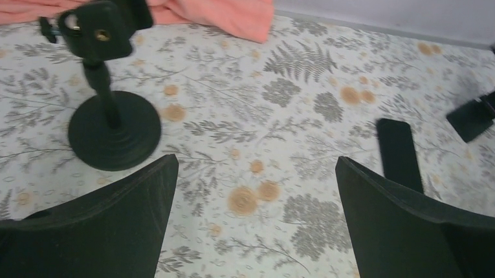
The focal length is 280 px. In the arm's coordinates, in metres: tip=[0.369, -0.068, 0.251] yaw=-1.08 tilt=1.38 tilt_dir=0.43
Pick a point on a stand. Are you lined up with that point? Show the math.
Stand: at (114, 127)
Where the gripper would land, going straight down: (204, 227)
Error right in the picture ≈ -0.127 m
Error up in the picture ≈ 0.110 m
Picture right, in the arm's axes = (cos(yaw), sin(yaw)) = (cos(-1.08), sin(-1.08)) = (0.471, -0.882)
Picture up, in the arm's axes = (-sin(yaw), cos(yaw)) = (0.882, 0.471)
Move = error right × picture right + error up × picture up = -0.127 × (0.471, -0.882) + 0.110 × (0.882, 0.471) = (0.037, 0.164) m
New position = tip + move = (0.369, -0.068) + (0.037, 0.164) = (0.406, 0.096) m
Distance to move = √(0.037² + 0.164²) = 0.168 m
Lined up (within 0.02 m)? 0.168 ≥ 0.02, so no
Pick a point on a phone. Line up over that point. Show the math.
Phone: at (396, 145)
Where the gripper would land, going straight down: (204, 227)
Error right in the picture ≈ 0.325 m
Error up in the picture ≈ 0.152 m
Picture right, in the arm's axes = (cos(yaw), sin(yaw)) = (cos(-1.08), sin(-1.08)) = (0.471, -0.882)
Picture up, in the arm's axes = (-sin(yaw), cos(yaw)) = (0.882, 0.471)
Move = error right × picture right + error up × picture up = 0.325 × (0.471, -0.882) + 0.152 × (0.882, 0.471) = (0.287, -0.215) m
New position = tip + move = (0.369, -0.068) + (0.287, -0.215) = (0.656, -0.283) m
Distance to move = √(0.287² + (-0.215)²) = 0.359 m
Lined up before the move (within 0.02 m)? 0.359 ≥ 0.02, so no
